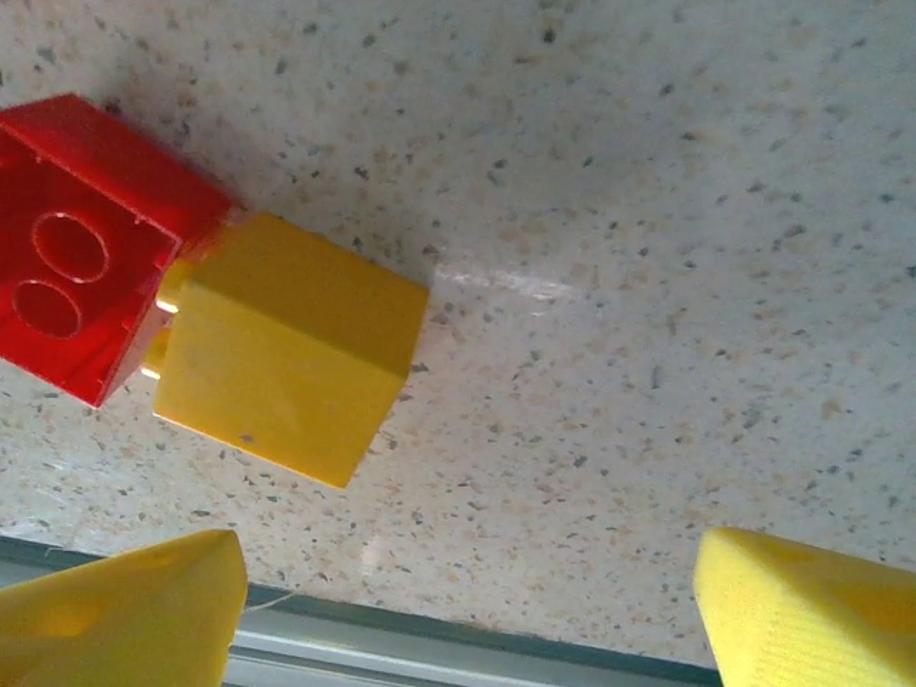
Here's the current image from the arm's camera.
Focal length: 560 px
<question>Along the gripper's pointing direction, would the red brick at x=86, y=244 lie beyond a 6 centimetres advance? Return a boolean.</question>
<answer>false</answer>
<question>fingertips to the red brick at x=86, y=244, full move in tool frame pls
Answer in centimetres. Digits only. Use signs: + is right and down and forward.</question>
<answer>-6.6, -4.6, 2.5</answer>
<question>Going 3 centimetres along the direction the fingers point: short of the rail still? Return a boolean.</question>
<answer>true</answer>
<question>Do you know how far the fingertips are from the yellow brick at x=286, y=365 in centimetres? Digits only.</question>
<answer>4.4</answer>
